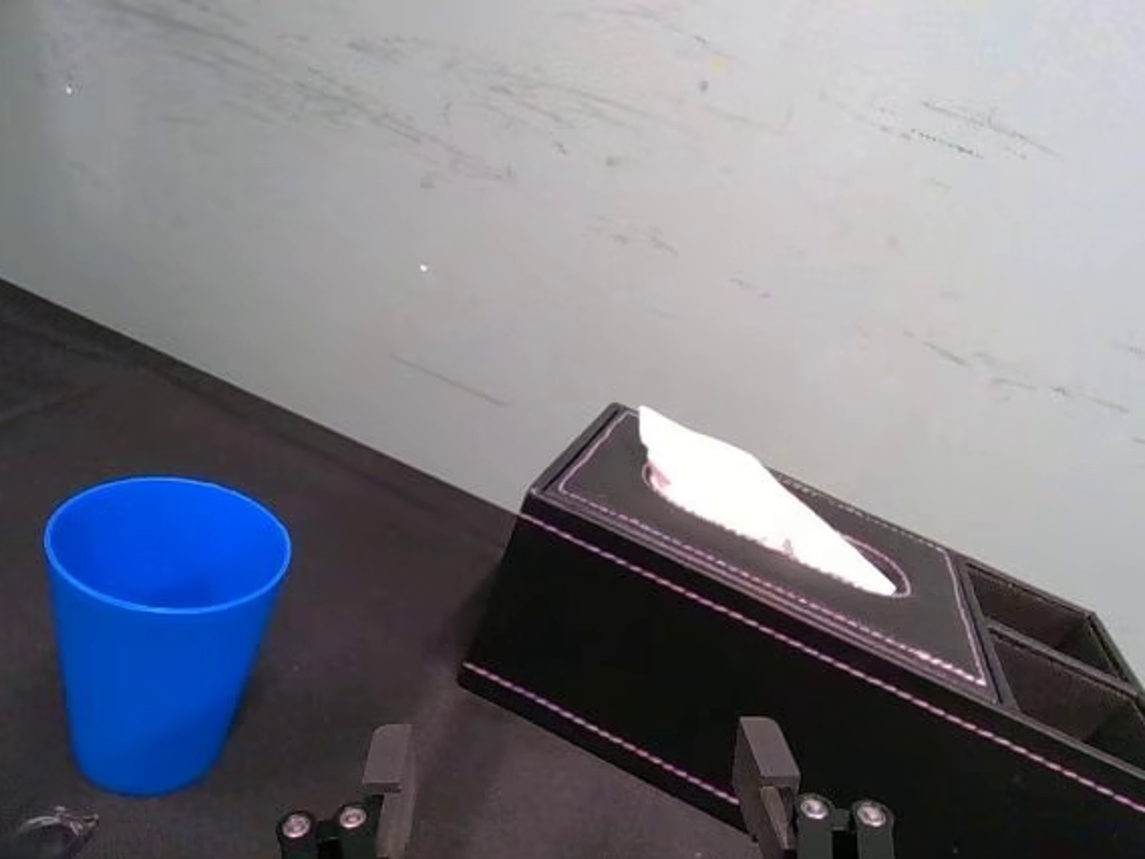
the blue cup @ x=166, y=630 width, estimated (millimetres) = 55
the blue cup @ x=166, y=630 end-to-end length (millimetres) = 95
camera depth of the blue cup @ x=166, y=630 (millimetres) = 198
